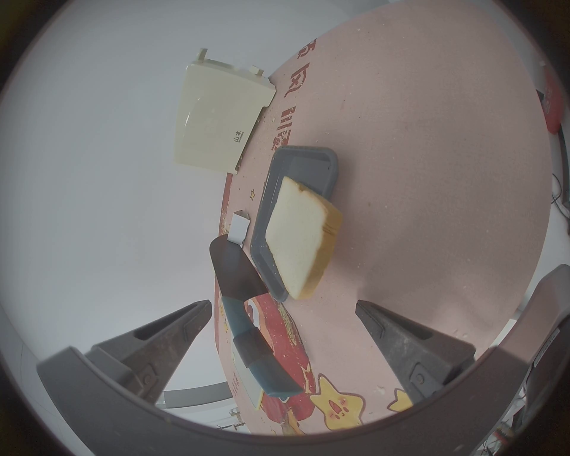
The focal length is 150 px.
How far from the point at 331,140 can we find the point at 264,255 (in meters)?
0.156

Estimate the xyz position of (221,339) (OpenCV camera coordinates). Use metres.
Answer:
(-0.256, 0.453, 0.513)

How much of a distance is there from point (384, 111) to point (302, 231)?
0.354 ft

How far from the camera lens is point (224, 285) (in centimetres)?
18.0

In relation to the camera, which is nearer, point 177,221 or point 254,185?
point 254,185

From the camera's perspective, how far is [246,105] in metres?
0.228

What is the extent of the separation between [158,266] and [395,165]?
688 millimetres

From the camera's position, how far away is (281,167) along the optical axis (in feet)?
0.574

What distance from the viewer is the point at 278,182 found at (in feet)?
0.604

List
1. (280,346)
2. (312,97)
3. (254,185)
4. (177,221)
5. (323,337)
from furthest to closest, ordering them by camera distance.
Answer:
(177,221), (254,185), (280,346), (312,97), (323,337)

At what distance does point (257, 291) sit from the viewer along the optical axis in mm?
195

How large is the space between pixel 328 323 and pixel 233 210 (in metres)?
0.329

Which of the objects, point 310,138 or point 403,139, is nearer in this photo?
point 403,139

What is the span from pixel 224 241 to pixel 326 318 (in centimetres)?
22.3

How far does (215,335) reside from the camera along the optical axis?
0.630 meters

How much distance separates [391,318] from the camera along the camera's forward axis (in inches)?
2.49

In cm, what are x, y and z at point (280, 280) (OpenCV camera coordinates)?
(-0.5, 5.8, 16.5)

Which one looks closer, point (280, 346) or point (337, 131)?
point (337, 131)

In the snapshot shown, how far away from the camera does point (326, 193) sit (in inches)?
4.45

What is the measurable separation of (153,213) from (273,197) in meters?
0.458

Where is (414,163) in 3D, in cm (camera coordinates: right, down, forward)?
(7.7, -3.9, 7.0)

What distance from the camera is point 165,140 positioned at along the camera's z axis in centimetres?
34.3

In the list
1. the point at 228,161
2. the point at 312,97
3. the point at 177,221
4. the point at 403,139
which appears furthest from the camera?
the point at 177,221
